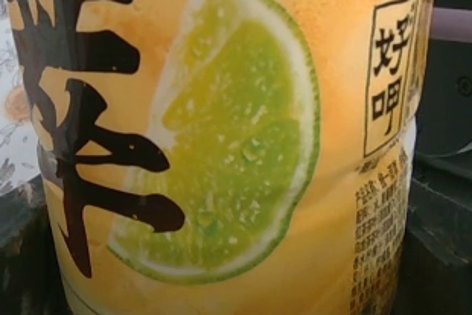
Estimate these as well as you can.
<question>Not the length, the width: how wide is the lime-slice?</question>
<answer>22 mm</answer>
